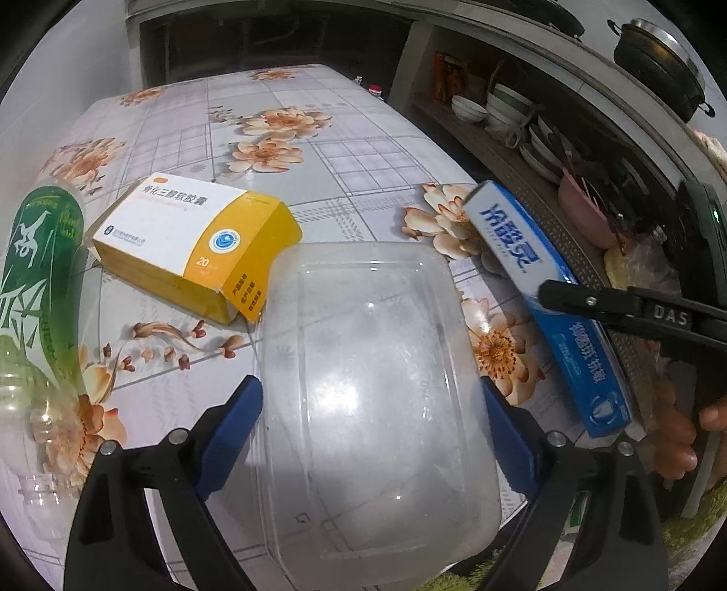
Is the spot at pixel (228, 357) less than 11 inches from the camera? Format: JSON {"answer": true}
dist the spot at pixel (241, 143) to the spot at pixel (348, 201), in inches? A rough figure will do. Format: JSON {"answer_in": 5}
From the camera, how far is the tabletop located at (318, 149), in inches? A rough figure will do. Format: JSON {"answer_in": 9}
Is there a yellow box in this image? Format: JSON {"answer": true}
